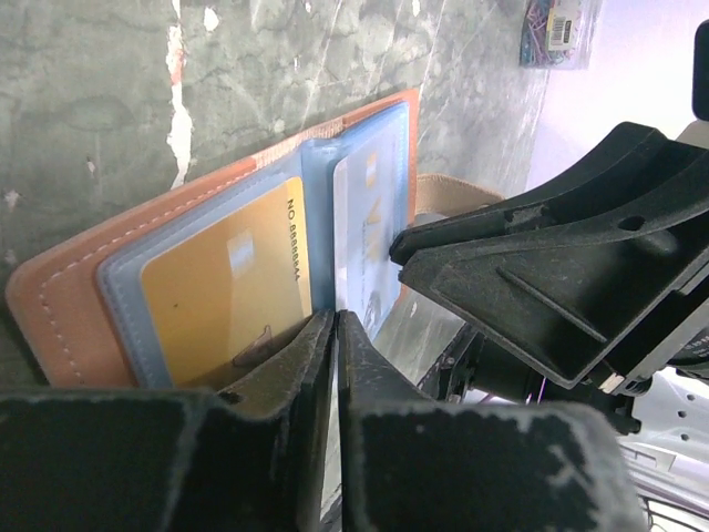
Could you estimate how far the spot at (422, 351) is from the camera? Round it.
31 cm
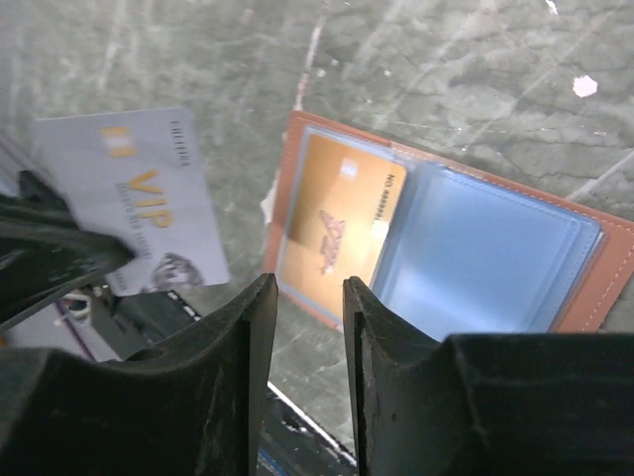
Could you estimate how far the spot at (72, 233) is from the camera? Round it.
16 cm
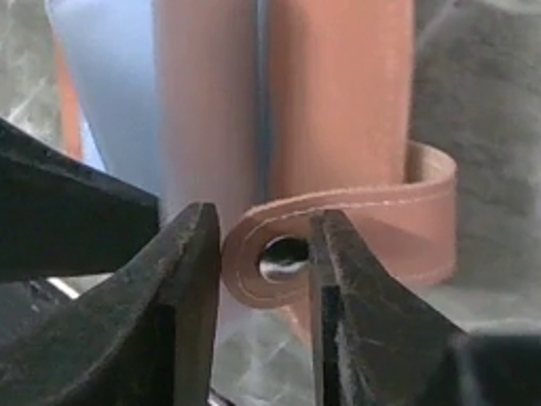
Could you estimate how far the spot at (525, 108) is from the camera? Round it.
19 cm
